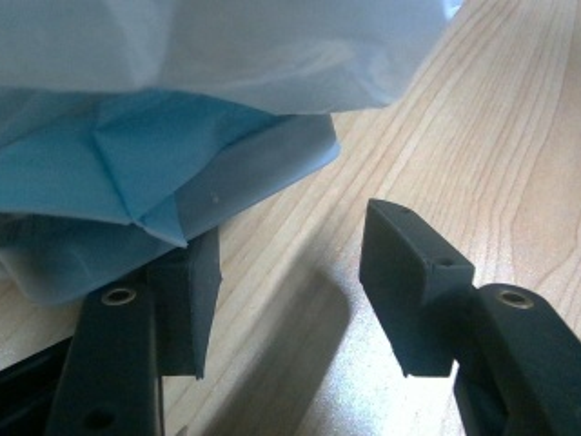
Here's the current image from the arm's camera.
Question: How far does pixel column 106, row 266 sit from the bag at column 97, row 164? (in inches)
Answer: My estimate is 0.7 inches.

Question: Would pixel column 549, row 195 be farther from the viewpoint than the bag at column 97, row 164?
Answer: yes

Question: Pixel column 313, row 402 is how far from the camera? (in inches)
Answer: Approximately 3.9 inches.

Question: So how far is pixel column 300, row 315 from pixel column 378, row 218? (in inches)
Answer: ~1.5 inches

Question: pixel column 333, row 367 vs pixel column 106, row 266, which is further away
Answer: That's pixel column 333, row 367.

